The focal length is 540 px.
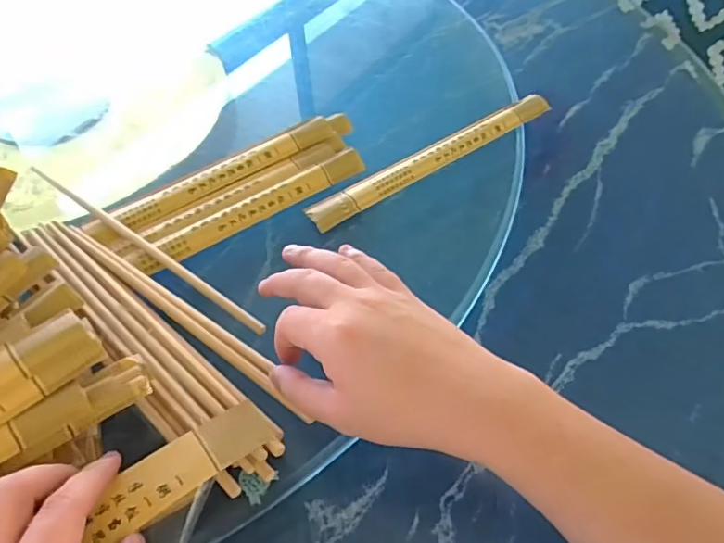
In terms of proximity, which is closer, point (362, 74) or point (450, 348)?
point (450, 348)

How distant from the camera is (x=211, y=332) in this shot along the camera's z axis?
368 mm

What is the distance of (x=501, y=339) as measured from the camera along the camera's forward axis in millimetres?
412

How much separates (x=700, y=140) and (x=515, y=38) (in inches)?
10.05

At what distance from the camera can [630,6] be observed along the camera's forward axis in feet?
3.287

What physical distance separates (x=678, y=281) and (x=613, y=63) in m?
0.317

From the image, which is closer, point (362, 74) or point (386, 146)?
point (386, 146)

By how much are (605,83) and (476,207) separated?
0.282 meters

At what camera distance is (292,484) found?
32.1cm

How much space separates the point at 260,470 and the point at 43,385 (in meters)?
0.128

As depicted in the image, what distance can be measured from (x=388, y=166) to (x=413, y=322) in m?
0.221

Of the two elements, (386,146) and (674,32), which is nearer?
(386,146)

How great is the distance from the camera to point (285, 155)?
471mm

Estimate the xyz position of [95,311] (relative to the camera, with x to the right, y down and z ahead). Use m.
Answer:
(-0.182, 0.027, 0.366)

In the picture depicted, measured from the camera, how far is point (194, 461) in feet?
0.980

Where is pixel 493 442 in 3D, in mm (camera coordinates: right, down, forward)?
(66, 86, 271)

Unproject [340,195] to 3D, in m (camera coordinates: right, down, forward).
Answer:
(-0.018, -0.063, 0.446)

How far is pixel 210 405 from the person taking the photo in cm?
32.7

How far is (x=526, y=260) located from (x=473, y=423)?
218 millimetres

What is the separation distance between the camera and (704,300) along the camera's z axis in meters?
0.426

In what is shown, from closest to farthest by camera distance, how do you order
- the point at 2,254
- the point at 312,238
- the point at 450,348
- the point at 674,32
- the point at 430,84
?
the point at 450,348 < the point at 2,254 < the point at 312,238 < the point at 430,84 < the point at 674,32

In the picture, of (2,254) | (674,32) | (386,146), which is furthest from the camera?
(674,32)

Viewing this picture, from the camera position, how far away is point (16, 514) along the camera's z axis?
245 mm
